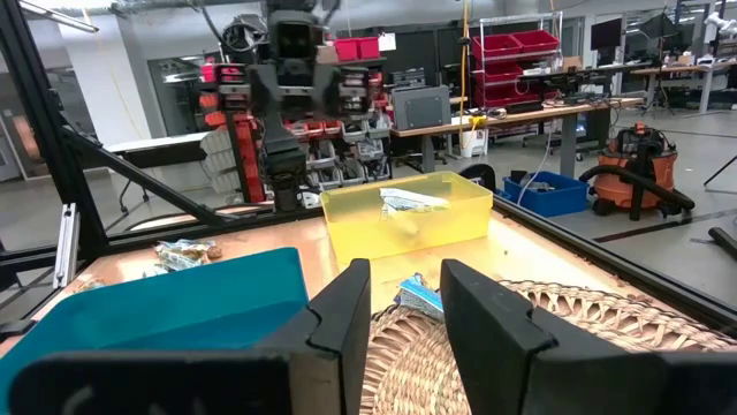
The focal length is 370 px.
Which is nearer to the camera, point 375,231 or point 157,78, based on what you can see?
point 375,231

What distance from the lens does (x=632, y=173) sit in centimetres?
255.2

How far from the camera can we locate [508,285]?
0.433 m

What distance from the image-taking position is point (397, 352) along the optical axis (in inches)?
13.59

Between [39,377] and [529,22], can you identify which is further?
[529,22]

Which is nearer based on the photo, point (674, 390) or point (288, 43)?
point (674, 390)

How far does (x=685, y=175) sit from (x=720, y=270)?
1.651m

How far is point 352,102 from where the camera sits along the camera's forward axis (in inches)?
18.23

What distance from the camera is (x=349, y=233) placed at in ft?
1.766

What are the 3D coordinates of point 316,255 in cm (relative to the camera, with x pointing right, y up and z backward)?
(-8.5, -7.4, -60.1)

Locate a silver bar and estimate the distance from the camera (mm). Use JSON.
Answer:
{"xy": [410, 198], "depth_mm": 613}

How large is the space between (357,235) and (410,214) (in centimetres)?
8.3

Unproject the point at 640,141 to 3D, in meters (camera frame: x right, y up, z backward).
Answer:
(1.857, 0.464, -2.529)

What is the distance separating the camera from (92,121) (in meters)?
4.135

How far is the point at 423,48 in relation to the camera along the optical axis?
4.833 m

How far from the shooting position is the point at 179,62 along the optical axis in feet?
14.336

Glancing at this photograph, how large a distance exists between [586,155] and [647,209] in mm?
1376

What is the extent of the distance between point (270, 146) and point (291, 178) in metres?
0.076
